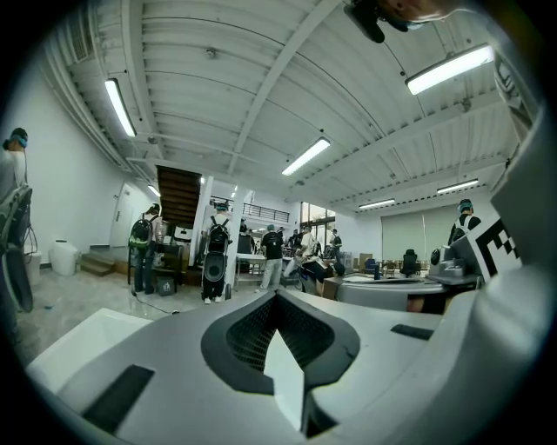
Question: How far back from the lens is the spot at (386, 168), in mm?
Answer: 2235 mm

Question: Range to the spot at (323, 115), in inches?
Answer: 57.3 in

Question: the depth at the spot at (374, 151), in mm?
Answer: 1705 mm

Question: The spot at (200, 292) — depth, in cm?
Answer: 208.6 cm

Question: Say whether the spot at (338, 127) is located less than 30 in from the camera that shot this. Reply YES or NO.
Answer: NO

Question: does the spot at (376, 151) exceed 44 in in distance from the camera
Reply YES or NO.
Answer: YES

